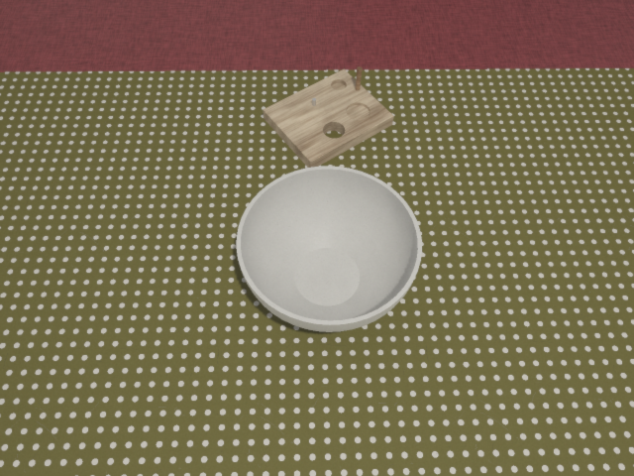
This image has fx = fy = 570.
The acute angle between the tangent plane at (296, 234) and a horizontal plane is 42 deg.
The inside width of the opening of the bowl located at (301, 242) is 203 millimeters.
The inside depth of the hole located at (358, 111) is 5 millimeters.
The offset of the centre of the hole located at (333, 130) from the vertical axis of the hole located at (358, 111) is 54 millimeters.
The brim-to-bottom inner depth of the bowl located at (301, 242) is 92 millimeters.
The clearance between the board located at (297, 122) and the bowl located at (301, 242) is 86 millimeters.
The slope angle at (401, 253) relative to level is 61 deg.
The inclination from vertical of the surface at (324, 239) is 54 deg.
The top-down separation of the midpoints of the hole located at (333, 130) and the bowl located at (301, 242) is 236 millimeters.
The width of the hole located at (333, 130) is 33 millimeters.
